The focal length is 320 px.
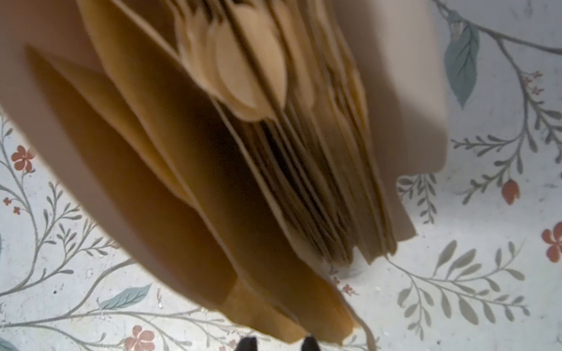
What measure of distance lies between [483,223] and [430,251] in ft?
0.09

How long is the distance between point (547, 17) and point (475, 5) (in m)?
0.03

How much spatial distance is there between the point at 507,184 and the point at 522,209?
0.01 metres

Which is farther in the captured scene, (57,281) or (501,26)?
(57,281)

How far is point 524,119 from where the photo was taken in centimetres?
14.8

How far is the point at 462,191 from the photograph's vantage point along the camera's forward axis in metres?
0.15

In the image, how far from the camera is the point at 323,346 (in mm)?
160

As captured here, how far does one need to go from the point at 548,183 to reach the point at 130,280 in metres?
0.21

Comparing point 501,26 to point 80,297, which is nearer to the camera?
point 501,26

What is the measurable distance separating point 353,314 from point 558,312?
9.6 cm

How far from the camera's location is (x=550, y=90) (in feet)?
0.48

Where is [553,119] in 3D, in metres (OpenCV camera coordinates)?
(0.124, -0.024, 0.147)

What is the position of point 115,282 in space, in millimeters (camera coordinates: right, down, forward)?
(-85, 52, 165)

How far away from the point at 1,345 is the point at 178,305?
0.10 meters

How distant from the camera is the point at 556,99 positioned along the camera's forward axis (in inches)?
5.75

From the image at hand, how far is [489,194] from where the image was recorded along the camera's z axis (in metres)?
0.15

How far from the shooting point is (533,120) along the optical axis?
0.15 metres

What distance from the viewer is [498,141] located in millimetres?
149

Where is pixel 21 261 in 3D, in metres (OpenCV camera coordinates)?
(-0.137, 0.043, 0.168)

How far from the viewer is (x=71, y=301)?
0.549ft

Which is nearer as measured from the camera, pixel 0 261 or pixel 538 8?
pixel 538 8
